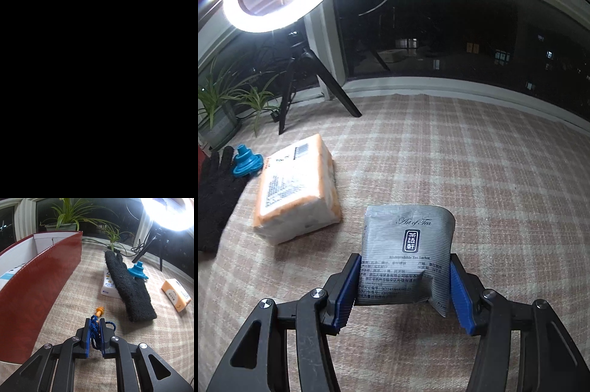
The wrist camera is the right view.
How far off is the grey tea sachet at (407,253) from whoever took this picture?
It's roughly 10.3 cm from the lens.
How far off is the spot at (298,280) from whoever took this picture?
It's roughly 14.6 cm from the lens.
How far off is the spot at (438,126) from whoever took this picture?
It's roughly 27.2 cm from the lens.
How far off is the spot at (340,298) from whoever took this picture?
It's roughly 7.1 cm from the lens.
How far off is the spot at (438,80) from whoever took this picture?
It's roughly 36.1 cm from the lens.
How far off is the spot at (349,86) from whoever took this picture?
It's roughly 38.4 cm from the lens.
